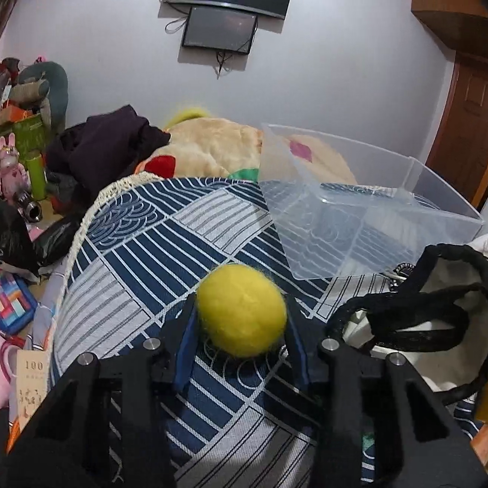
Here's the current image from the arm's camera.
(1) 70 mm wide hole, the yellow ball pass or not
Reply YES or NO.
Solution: YES
